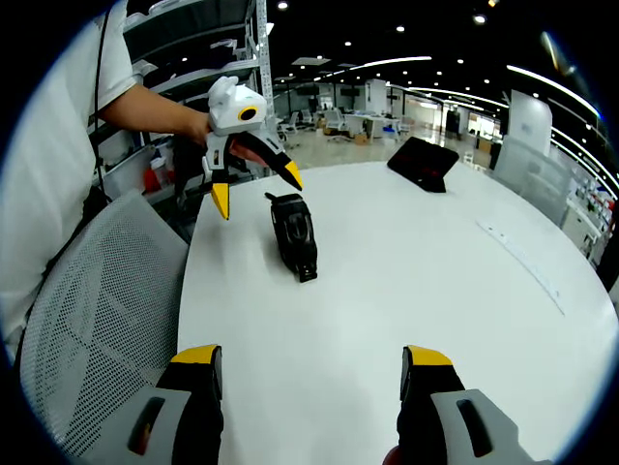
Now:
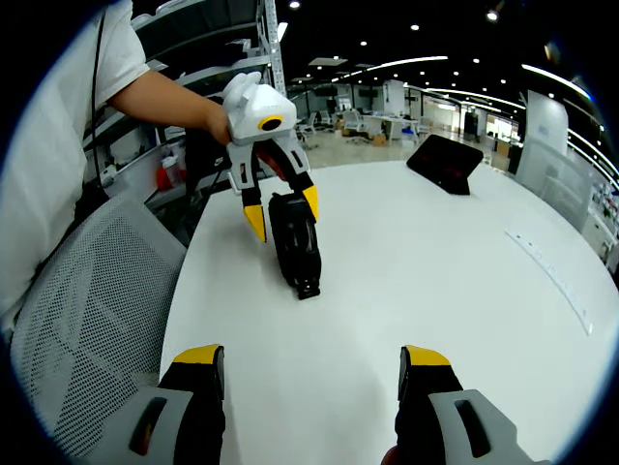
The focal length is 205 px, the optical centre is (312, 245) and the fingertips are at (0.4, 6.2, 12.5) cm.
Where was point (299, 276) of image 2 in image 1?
[301, 263]
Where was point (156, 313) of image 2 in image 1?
[165, 307]
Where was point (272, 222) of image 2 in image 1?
[273, 218]
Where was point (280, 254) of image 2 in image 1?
[282, 245]
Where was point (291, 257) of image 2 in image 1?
[292, 247]
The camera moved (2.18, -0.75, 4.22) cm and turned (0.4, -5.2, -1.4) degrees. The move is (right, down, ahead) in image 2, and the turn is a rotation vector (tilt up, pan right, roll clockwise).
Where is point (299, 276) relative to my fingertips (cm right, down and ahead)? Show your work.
Match in image 1: (301, 263)
Lens distortion: small
Corrected for the turn = (301, 263) rotated by (-0.4, 5.2, 1.4) degrees = (319, 264)
Parallax in x = 319 - 299 = 20 px
Pixels from centre = 319 - 312 = 7 px
Depth = (focal length * move right - pixels from centre * move ahead) / parallax = (205 * 2.18 - 7 * 4.22) / 20 = (446.9 - 29.54) / 20 = 417.36 / 20 = 20.9 cm
Right of the camera = (x - centre x) * depth / focal length = (299 - 312) * 20.9 / 205 = -1.3 cm
Down from the camera = (y - centre y) * depth / focal length = (276 - 245) * 20.9 / 205 = 3.2 cm
Offset = (right, down, depth) - fingertips = (-1.3, 3.2, 20.9) - (0.4, 6.2, 12.5) = (-1.7, -3.0, 8.4) cm
Is that point where the fingertips would close? no
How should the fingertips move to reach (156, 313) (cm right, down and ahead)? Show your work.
Match in image 1: (165, 307)
Lens distortion: too large to triangulate
Depth ~ 21.5 cm
Right of the camera ~ -22.1 cm
Down from the camera ~ 9.5 cm
Offset = (right, down, depth) - fingertips = (-22.1, 9.5, 21.5) - (0.4, 6.2, 12.5) = (-22.5, 3.3, 9.0) cm
Is that point where the fingertips would close? no
